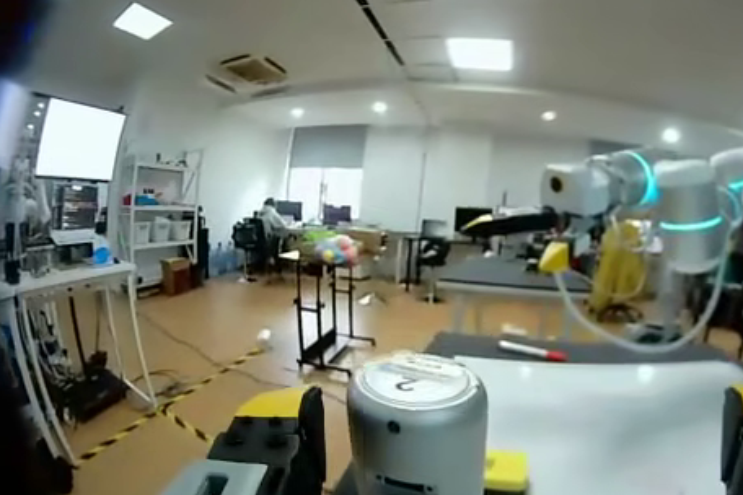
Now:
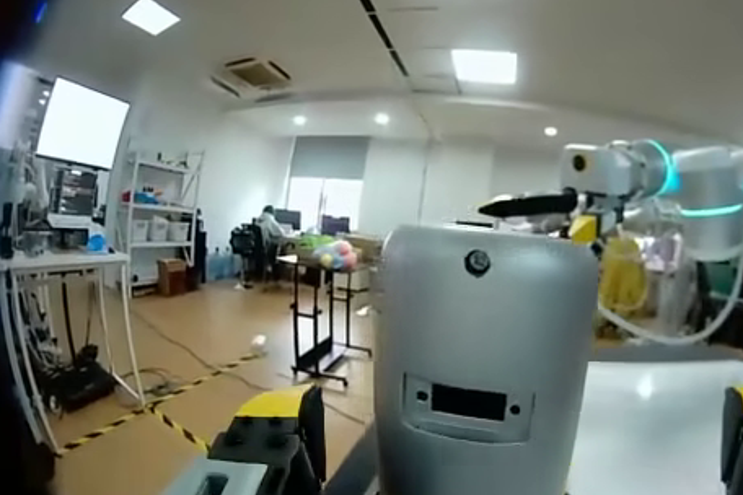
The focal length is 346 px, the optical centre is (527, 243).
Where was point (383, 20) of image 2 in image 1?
[377, 12]
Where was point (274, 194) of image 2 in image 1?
[275, 185]
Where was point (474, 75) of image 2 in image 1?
[470, 63]
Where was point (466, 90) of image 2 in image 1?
[463, 77]
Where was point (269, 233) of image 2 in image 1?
[271, 226]
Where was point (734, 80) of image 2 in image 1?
[732, 65]
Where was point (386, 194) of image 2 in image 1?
[387, 181]
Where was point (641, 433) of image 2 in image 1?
[609, 439]
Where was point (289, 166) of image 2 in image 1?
[288, 158]
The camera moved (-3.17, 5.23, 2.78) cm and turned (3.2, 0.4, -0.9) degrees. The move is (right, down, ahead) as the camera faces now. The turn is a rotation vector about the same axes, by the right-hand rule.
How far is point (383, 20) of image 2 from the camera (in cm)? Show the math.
In image 1: (377, 12)
Lens distortion: too large to triangulate
Depth by eye: about 216.6 cm
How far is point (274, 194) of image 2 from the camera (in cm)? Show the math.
In image 1: (275, 185)
Lens distortion: too large to triangulate
Depth by eye: about 434.5 cm
